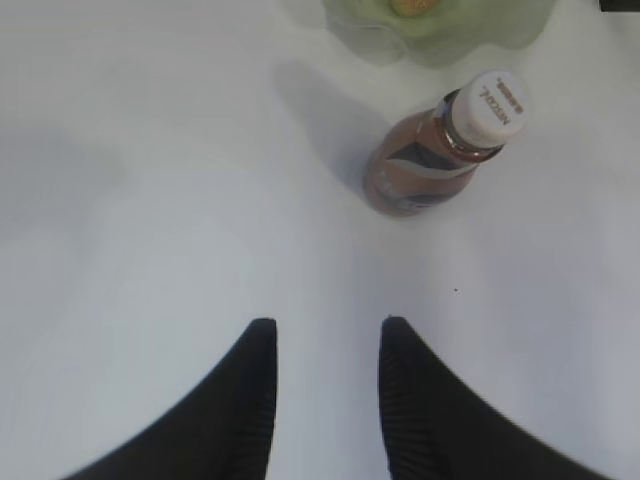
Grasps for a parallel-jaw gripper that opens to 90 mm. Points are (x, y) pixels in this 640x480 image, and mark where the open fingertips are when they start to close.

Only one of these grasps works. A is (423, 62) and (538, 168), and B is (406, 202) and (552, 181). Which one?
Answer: A

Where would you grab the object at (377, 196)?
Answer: [[423, 86], [500, 181]]

